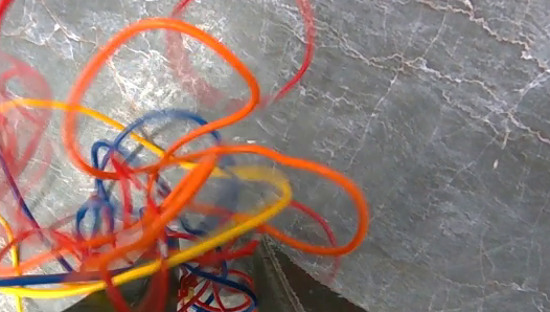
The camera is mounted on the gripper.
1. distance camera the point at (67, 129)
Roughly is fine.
Looks like 6 inches.
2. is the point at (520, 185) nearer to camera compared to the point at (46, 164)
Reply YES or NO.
YES.
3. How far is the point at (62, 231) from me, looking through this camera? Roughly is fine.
Roughly 6 inches.
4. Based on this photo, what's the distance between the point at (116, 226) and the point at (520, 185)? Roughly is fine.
5 inches or so.
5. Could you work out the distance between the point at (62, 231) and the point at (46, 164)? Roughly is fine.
~1 inch
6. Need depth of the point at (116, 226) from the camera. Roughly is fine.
It's roughly 6 inches from the lens.
